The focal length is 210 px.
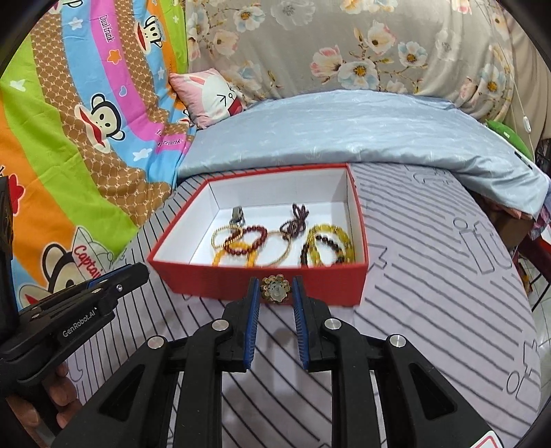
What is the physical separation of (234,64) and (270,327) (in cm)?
125.9

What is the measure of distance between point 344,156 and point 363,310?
1.072 ft

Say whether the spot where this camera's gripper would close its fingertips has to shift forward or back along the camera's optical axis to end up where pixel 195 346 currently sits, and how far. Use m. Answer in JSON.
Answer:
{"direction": "back", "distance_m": 0.067}

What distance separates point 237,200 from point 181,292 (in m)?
0.180

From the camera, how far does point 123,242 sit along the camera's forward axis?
0.366 metres

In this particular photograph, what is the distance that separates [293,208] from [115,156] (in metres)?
0.505

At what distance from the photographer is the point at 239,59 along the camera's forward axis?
870 mm

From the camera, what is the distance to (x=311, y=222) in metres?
0.302

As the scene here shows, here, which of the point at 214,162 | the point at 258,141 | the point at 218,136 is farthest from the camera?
the point at 218,136

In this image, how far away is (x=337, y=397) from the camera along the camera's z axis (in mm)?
46

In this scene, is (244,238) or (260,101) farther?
(260,101)

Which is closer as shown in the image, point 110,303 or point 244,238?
point 110,303

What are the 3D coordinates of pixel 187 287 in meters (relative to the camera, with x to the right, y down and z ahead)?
(-0.104, 0.065, 0.228)

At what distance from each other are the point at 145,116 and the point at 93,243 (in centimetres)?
54.9

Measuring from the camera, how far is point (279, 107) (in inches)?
36.08

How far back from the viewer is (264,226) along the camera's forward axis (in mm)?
316

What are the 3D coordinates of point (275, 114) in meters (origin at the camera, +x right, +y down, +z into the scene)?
(-0.004, -0.485, 0.787)

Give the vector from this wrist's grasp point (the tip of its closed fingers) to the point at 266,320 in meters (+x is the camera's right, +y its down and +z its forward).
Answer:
(-0.011, 0.053, 0.075)

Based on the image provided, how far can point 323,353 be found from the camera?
0.065 meters

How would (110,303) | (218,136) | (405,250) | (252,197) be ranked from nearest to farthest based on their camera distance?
(110,303) → (405,250) → (252,197) → (218,136)

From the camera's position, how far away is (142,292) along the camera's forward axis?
0.848 feet

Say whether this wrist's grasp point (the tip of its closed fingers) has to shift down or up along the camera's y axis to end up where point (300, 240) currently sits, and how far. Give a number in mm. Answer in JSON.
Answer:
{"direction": "up", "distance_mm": 26}

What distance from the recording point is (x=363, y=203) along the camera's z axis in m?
0.310

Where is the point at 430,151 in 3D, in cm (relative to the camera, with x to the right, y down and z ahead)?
(33.8, -17.7, 35.6)

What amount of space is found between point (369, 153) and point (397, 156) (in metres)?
0.062

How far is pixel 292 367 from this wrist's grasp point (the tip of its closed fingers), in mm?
92

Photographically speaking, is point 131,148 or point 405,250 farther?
point 131,148
